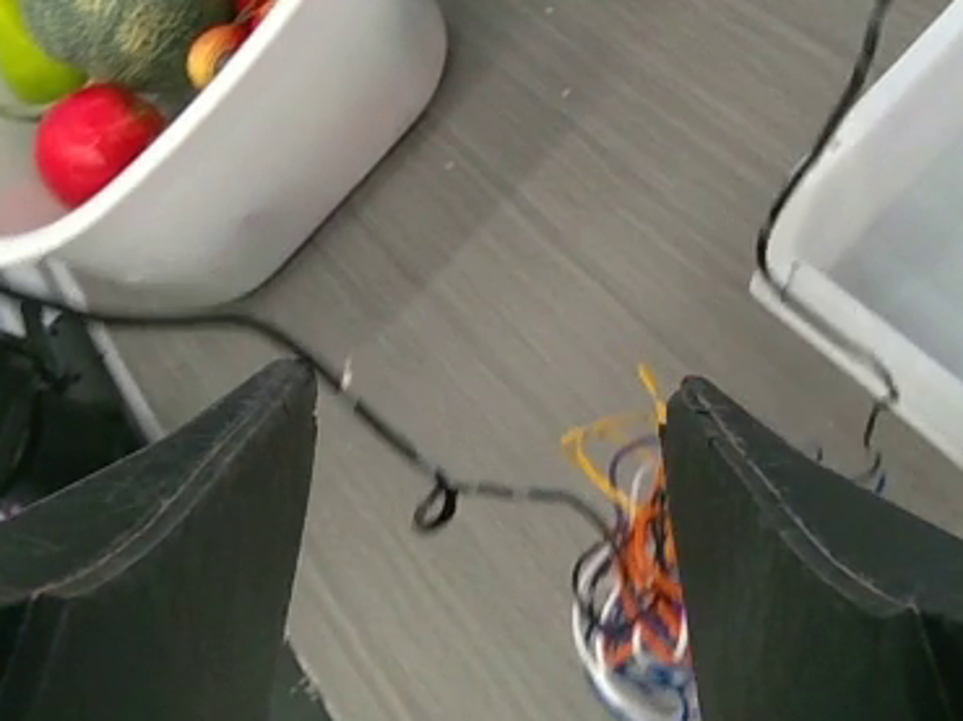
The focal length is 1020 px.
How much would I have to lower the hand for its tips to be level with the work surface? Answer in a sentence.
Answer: The tool tip's height over the work surface is 0.30 m.
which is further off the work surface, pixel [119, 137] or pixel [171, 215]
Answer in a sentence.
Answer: The one that's higher is pixel [171, 215].
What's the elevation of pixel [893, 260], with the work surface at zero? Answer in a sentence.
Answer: Pixel [893, 260] is 0.00 m above the work surface.
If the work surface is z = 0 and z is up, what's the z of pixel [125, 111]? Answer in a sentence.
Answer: Measured up from the work surface, pixel [125, 111] is at 0.06 m.
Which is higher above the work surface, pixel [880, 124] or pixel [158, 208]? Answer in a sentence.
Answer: Of pixel [880, 124] and pixel [158, 208], pixel [158, 208] is higher.
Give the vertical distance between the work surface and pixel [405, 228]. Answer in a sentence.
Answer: Relative to the work surface, the height of pixel [405, 228] is 0.00 m.
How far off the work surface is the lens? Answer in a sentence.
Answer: The lens's height over the work surface is 0.43 m.
